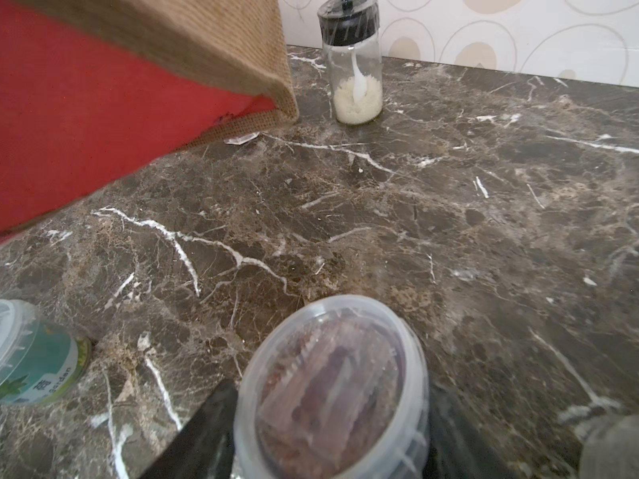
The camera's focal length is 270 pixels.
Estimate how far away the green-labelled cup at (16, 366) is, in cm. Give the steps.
Actual size ≈ 7.4 cm
Endpoints: (10, 299), (20, 405)
Size in the image = √((20 - 10)² + (405 - 299)²) = 106 px
Depth = focal length × actual size / size in the image = 270 × 7.4 / 106 = 18.8 cm
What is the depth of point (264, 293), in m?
0.235
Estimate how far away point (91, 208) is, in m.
0.359
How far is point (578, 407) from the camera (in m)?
0.153
